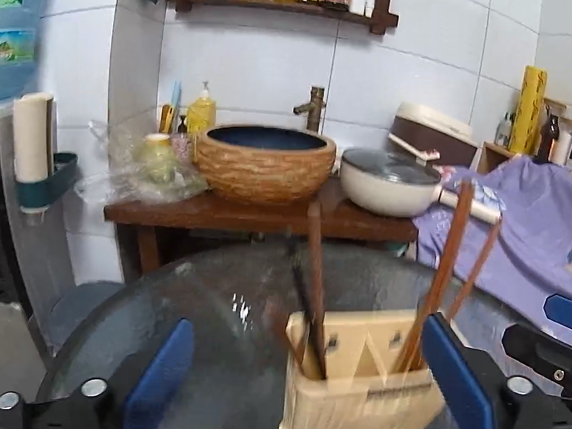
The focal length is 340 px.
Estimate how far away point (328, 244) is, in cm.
72.0
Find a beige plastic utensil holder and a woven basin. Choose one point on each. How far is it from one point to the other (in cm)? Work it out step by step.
Beige plastic utensil holder: at (357, 418), depth ≈ 22.5 cm
Woven basin: at (249, 163), depth ≈ 75.6 cm
Difference across the image ≈ 33.4 cm
Depth difference = 75.6 − 22.5 = 53.1 cm
Distance = √(difference across the image² + depth difference²) = √(33.4² + 53.1²) = 62.7 cm
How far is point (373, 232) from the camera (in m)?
0.831
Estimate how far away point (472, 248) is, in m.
0.822
